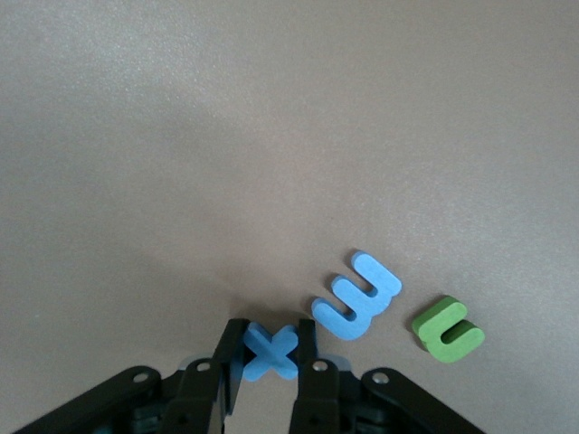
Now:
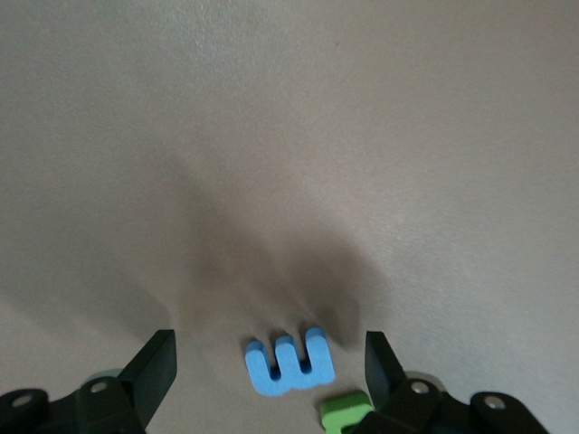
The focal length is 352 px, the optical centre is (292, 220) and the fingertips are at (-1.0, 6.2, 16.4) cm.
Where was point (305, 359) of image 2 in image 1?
[367, 285]
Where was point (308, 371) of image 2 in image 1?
[375, 293]
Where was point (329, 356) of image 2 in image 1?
[383, 267]
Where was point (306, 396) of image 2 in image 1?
[391, 318]
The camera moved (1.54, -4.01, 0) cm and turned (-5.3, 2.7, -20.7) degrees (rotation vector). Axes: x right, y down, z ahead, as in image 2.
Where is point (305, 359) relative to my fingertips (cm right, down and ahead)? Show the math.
Same point in image 1: (367, 285)
Lens distortion: small
Corrected for the turn = (367, 285) rotated by (5.3, -2.7, 20.7) degrees = (328, 271)
Shift in y = 271 − 359 = -88 px
Pixels from centre = 271 − 220 = 51 px
Depth = (focal length × move down − pixels from centre × move ahead) / shift = (352 × (-4.01) − 51 × 0) / (-88) = (-1411.52 − 0) / (-88) = -1411.52 / (-88) = 16.0 cm
Right of the camera = (x − centre x) × depth / focal length = (305 − 292) × 16.0 / 352 = 0.6 cm
Down from the camera = (y − centre y) × depth / focal length = (359 − 220) × 16.0 / 352 = 6.3 cm
Offset = (right, down, depth) − fingertips = (0.6, 6.3, 16.0) − (-1.0, 6.2, 16.4) = (1.6, 0.1, -0.4) cm
Between the fingers? yes
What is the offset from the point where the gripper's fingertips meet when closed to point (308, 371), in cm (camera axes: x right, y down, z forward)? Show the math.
Same point in image 1: (375, 293)
Lens distortion: small
Corrected for the turn = (375, 293) rotated by (5.3, -2.7, 20.7) degrees = (332, 281)
Shift in y = 281 − 371 = -90 px
Pixels from centre = 281 − 220 = 61 px
Depth = (focal length × move down − pixels from centre × move ahead) / shift = (352 × (-4.01) − 61 × 0) / (-90) = (-1411.52 − 0) / (-90) = -1411.52 / (-90) = 15.7 cm
Right of the camera = (x − centre x) × depth / focal length = (308 − 292) × 15.7 / 352 = 0.7 cm
Down from the camera = (y − centre y) × depth / focal length = (371 − 220) × 15.7 / 352 = 6.7 cm
Offset = (right, down, depth) − fingertips = (0.7, 6.7, 15.7) − (-1.0, 6.2, 16.4) = (1.7, 0.5, -0.7) cm
Between the fingers? yes
